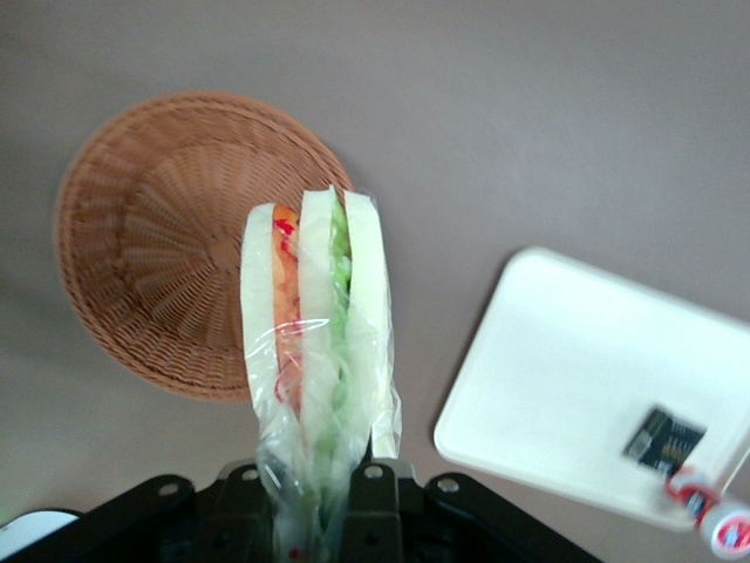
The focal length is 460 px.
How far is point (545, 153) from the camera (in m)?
0.463
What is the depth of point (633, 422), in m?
0.546
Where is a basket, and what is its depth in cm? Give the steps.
Pixel: (164, 235)
Edge pixels: (119, 363), (249, 99)
Span in the image = √((249 - 119)² + (363 - 99)²) = 294 px
Actual span ≈ 28.3 cm
Depth = focal length × actual span / span in the image = 460 × 28.3 / 294 = 44.3 cm
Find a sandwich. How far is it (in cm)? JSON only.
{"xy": [314, 340], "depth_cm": 13.6}
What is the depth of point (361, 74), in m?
0.439
